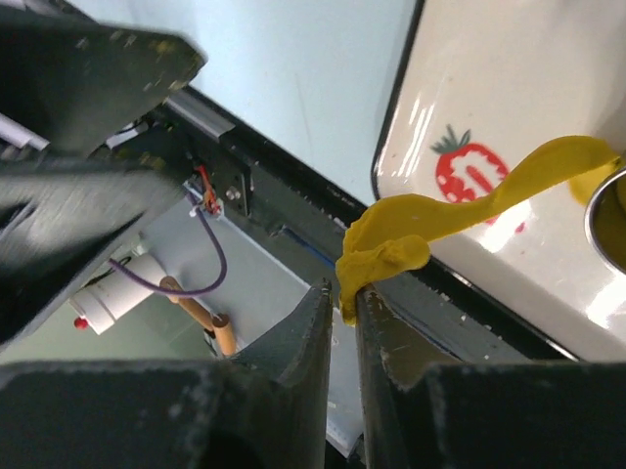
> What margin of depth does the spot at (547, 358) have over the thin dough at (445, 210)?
approximately 12.0 cm
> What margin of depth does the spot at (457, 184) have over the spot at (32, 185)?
approximately 13.5 cm
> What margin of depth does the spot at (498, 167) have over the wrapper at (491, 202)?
approximately 6.2 cm
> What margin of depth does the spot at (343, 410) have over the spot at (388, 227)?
approximately 45.6 cm
